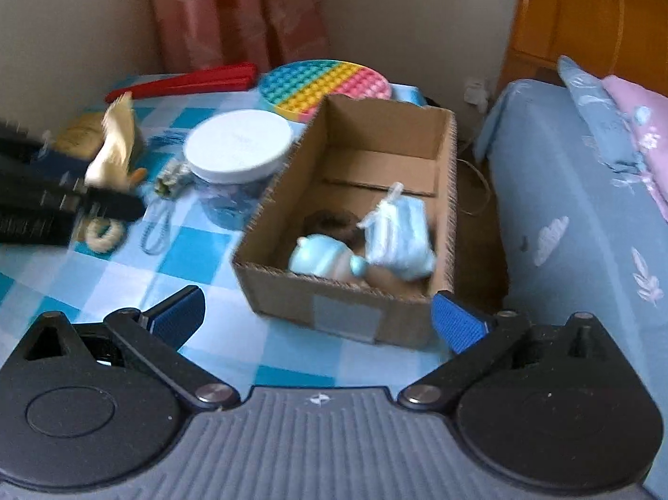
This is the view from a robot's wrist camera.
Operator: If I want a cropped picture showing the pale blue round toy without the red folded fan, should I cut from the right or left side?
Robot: left
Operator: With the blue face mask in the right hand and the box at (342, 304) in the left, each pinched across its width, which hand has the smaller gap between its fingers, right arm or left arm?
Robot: right arm
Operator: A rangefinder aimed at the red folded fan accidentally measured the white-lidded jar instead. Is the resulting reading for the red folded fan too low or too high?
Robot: too low
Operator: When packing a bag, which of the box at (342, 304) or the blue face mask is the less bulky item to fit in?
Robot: the blue face mask
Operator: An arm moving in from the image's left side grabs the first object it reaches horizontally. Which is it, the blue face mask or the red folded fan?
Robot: the red folded fan
